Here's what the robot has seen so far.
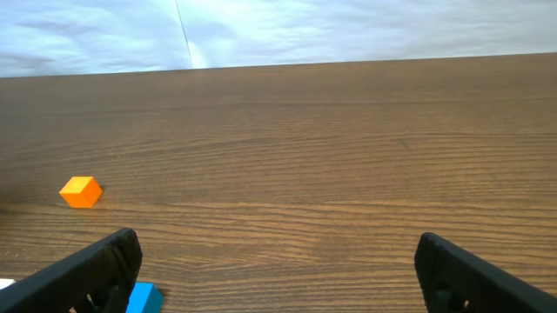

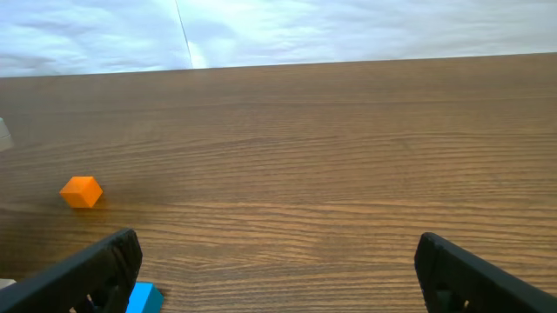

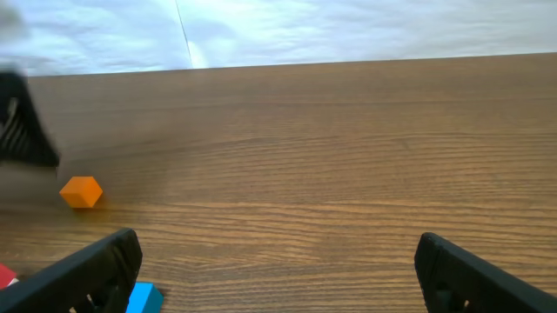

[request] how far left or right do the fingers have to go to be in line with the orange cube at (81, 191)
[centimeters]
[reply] left 22.5 centimetres
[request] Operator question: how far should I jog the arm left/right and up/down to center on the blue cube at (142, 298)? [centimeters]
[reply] left 10.5 centimetres and down 12.3 centimetres
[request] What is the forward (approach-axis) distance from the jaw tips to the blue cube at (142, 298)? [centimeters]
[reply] 6.5 centimetres
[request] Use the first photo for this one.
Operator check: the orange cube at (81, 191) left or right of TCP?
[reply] left
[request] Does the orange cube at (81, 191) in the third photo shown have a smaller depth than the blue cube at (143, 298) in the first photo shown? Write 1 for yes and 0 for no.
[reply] 0
